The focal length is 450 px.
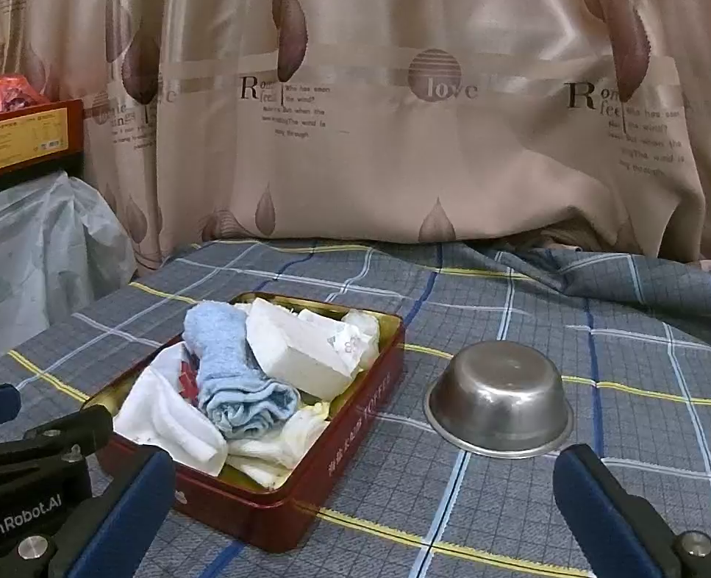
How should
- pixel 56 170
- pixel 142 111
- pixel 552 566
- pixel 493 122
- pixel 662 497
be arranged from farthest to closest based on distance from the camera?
pixel 56 170
pixel 142 111
pixel 493 122
pixel 662 497
pixel 552 566

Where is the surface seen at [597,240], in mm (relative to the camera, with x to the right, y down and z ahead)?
(328, -71, 553)

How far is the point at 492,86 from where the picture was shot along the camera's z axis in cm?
55.9

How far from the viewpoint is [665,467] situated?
270 mm

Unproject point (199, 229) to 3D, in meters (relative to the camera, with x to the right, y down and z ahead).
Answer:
(-0.296, -0.116, 0.824)

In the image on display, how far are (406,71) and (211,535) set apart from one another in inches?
22.69

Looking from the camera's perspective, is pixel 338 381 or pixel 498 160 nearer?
pixel 338 381

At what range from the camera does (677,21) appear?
409 mm

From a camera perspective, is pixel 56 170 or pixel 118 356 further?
pixel 56 170

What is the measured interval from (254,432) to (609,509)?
0.821 ft

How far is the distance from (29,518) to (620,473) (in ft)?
1.133

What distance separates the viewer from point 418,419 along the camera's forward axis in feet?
1.142

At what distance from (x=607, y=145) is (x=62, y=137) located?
106.7 cm

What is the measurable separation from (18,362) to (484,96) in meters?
0.681

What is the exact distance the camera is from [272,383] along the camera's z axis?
298 millimetres

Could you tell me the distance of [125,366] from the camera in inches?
16.35

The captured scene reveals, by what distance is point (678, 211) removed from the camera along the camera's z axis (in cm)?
43.7

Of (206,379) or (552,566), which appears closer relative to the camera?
(552,566)

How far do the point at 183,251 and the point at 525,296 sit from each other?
597mm

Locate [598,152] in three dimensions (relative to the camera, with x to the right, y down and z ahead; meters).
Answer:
(0.322, -0.187, 0.525)

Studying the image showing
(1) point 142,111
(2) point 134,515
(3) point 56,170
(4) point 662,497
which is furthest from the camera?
(3) point 56,170

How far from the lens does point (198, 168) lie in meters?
0.763

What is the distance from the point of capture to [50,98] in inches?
35.15
